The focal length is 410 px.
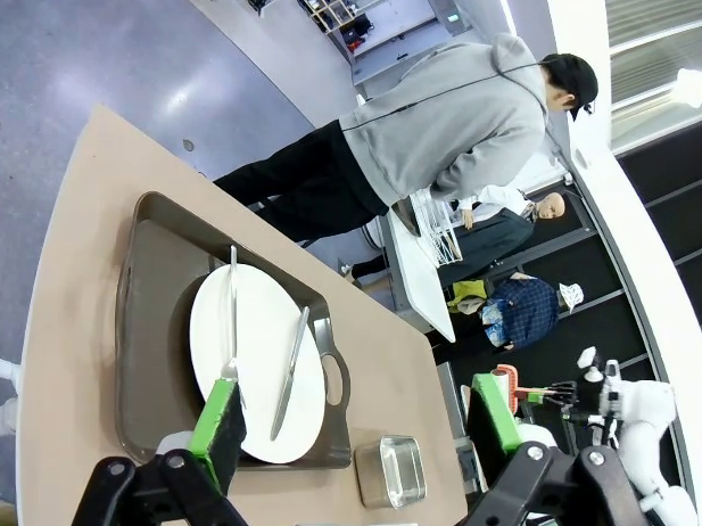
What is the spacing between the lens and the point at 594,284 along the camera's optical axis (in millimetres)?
3912

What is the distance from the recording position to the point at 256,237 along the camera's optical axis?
0.629 metres

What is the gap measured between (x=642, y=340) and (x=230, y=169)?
4082 millimetres

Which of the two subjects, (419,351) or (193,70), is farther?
(193,70)

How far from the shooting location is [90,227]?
35.1 centimetres

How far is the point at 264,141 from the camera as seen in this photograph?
2.628 meters

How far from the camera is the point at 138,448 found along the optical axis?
0.996 feet

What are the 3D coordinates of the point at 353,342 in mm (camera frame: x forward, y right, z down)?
(802, 4, 155)

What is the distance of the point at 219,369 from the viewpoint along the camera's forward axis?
1.416 ft

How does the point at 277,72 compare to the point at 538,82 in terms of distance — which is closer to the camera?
the point at 538,82

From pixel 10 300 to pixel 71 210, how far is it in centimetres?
86.1

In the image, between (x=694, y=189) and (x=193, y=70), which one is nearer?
(x=193, y=70)

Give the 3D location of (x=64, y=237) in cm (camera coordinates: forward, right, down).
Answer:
(31.8, -26.5, -2.5)

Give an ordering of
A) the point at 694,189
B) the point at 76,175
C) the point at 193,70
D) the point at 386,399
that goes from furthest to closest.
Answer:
the point at 694,189 → the point at 193,70 → the point at 386,399 → the point at 76,175

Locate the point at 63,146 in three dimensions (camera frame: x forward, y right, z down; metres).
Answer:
(1.172, -1.017, -0.419)

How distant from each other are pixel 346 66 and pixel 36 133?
16.926 ft

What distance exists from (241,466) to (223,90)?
2.449 m

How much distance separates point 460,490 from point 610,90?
3.930 metres

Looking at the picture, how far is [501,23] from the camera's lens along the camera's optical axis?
131.37 inches

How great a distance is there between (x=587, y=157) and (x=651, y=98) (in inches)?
42.54

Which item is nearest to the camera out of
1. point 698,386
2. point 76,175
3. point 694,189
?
point 76,175

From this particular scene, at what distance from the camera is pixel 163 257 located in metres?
0.432

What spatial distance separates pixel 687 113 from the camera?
3.286 m
